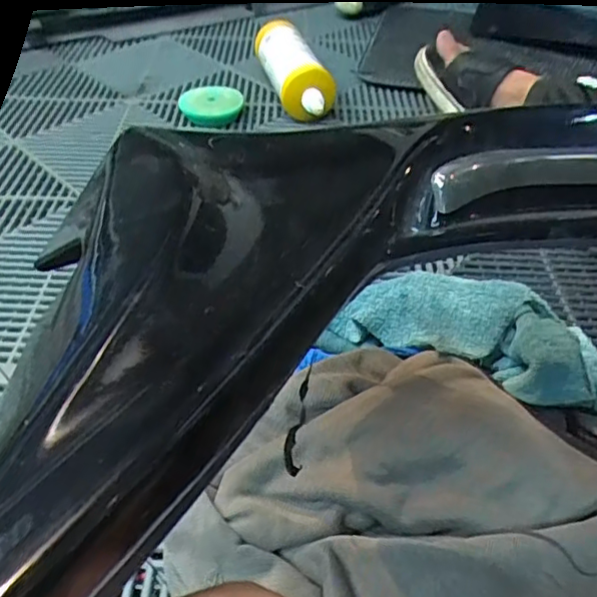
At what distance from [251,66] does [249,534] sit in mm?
848

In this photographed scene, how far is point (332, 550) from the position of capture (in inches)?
15.25

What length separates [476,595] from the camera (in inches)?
14.18

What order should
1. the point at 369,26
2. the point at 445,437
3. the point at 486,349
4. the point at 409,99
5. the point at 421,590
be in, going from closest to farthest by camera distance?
the point at 421,590
the point at 445,437
the point at 486,349
the point at 409,99
the point at 369,26

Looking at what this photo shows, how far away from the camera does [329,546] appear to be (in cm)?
38.8

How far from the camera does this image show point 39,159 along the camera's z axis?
0.804m

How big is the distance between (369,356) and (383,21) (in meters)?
0.835

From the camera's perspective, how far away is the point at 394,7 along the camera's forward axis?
1.087m

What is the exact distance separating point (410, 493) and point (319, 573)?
80 mm

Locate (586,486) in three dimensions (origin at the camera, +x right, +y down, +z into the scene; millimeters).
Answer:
(192, 125, 388)

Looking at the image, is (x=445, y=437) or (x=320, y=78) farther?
(x=320, y=78)

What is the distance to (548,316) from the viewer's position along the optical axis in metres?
0.483

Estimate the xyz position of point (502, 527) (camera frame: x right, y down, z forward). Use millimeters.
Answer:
(133, 150, 381)

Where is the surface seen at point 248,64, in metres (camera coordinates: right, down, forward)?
(-0.088, -0.417, 1.038)

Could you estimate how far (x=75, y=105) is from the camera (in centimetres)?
91.7

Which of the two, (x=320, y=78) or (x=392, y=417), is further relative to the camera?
(x=320, y=78)

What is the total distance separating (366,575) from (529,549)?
0.337 ft

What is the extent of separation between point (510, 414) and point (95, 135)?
708 millimetres

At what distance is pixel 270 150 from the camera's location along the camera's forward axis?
0.266 meters

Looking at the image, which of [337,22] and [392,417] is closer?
[392,417]

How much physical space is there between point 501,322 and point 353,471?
179 millimetres

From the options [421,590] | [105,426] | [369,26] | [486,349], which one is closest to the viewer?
[105,426]

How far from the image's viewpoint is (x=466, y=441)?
40.7cm
